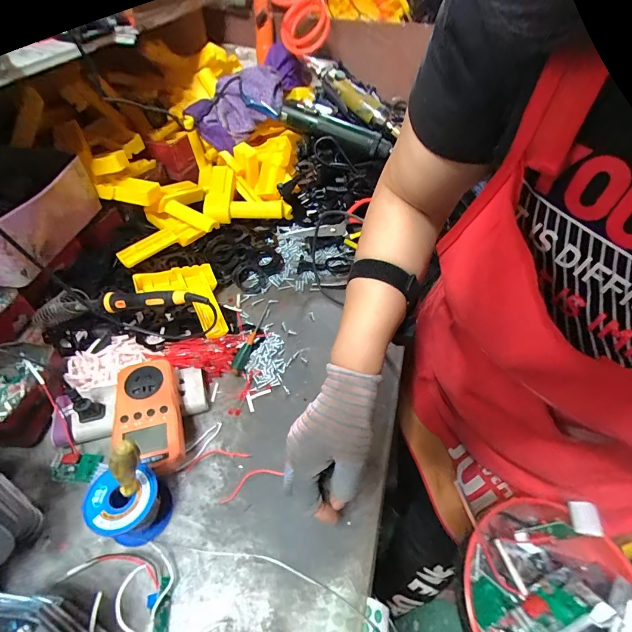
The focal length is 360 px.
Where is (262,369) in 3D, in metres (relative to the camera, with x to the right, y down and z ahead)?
(-0.074, 0.074, 0.494)

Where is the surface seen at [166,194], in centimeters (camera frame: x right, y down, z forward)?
(-26.0, -21.0, 62.2)

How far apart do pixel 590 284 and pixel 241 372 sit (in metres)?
0.392

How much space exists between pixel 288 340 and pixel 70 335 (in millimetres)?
285

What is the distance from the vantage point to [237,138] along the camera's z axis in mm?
696

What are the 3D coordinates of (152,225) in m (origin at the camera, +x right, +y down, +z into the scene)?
(-0.290, -0.160, 0.636)

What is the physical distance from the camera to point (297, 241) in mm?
667

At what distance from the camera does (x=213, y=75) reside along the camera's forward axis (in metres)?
0.758

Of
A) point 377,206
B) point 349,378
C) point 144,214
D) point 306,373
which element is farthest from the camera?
point 144,214

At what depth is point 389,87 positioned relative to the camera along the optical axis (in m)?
0.894

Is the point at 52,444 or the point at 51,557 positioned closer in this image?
the point at 51,557

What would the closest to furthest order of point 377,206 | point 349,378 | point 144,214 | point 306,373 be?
1. point 349,378
2. point 377,206
3. point 306,373
4. point 144,214

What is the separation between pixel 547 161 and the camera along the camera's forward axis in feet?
0.649

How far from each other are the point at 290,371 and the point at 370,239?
8.85 inches

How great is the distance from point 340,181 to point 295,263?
0.563 ft

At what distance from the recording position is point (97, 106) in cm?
58.9

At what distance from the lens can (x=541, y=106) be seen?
0.187m

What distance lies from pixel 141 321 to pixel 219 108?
0.418 meters

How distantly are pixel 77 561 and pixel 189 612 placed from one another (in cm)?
12.3

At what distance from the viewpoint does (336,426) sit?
31.0 centimetres

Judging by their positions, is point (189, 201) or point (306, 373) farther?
point (189, 201)

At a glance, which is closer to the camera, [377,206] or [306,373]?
[377,206]

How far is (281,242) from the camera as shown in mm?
670
